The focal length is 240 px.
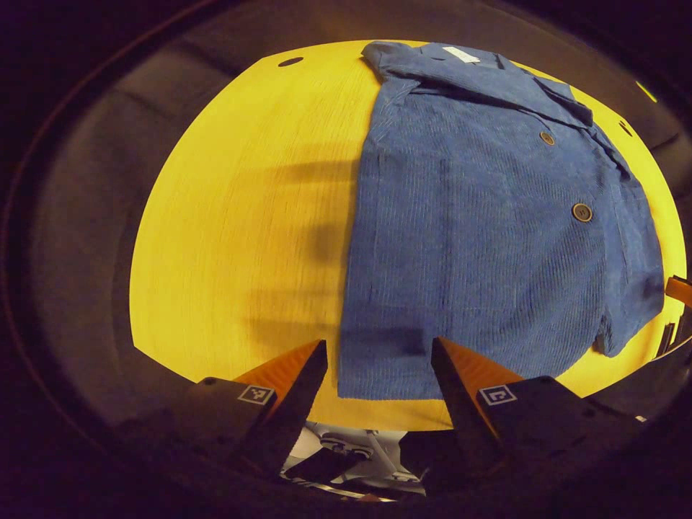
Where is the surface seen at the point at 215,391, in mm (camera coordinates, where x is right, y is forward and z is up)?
(-60, 73, -63)

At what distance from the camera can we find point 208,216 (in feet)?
0.773

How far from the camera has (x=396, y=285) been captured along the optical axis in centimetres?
16.6

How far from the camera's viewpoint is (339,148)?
21.3 cm

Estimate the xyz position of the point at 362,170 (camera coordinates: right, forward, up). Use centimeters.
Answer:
(1.3, 19.5, 9.2)

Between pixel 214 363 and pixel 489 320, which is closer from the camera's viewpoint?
pixel 489 320

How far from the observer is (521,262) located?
0.142m

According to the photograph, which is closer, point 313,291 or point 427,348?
point 427,348

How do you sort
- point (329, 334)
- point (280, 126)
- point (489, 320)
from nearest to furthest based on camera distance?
1. point (489, 320)
2. point (329, 334)
3. point (280, 126)

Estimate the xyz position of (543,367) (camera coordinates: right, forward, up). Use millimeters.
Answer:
(163, 119, -105)

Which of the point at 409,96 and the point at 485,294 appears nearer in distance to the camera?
the point at 485,294

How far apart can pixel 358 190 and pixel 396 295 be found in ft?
0.347

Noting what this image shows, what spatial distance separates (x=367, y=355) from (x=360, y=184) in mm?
162

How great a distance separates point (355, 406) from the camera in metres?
0.164

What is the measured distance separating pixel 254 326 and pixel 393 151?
225 millimetres

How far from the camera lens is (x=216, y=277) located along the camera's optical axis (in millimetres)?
217

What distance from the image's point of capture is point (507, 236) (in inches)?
5.86

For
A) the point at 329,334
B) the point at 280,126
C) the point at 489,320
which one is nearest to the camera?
the point at 489,320

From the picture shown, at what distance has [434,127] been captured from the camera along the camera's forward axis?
18.7 centimetres

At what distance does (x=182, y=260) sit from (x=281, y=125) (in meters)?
0.227

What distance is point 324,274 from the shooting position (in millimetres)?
190

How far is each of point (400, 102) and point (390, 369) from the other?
0.310 meters

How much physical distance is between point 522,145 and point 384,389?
0.296m
